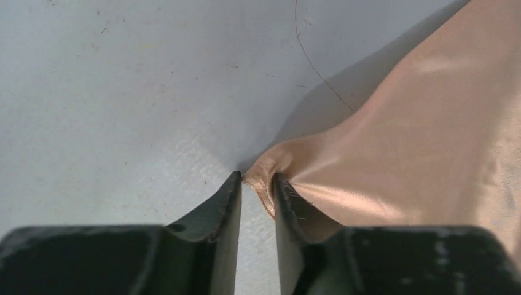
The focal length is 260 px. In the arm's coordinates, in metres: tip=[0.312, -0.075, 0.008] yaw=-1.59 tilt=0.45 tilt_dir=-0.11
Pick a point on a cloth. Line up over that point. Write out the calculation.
Cloth: at (415, 165)
Where the gripper would land: (259, 180)
Offset right in the picture: about 0.086 m
Offset up in the picture: about 0.010 m
Picture right, in the arm's axes = (cos(yaw), sin(yaw)) = (cos(-1.59), sin(-1.59)) = (-0.019, -1.000)
Picture up, in the arm's axes = (-sin(yaw), cos(yaw)) = (1.000, -0.019)
Move = offset right * picture right + offset up * picture up = 0.086 * (-0.019, -1.000) + 0.010 * (1.000, -0.019) = (0.008, -0.086) m
Goal = tip + move = (0.312, -0.075) + (0.008, -0.086) = (0.320, -0.161) m
Length of the move = sqrt(0.008^2 + (-0.086)^2) = 0.086 m
Lined up before the move (within 0.02 m)? 0.086 >= 0.02, so no
